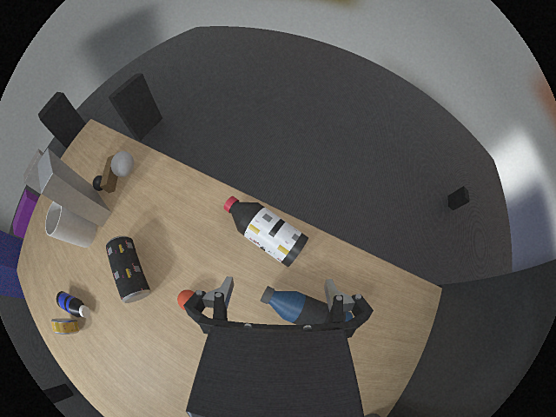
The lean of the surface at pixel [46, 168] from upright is 89 deg.
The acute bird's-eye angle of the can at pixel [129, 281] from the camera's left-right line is 57 deg.
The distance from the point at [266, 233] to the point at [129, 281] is 26.6 cm.
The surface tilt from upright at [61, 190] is 0 deg.
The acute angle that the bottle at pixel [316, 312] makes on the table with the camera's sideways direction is 26 deg.
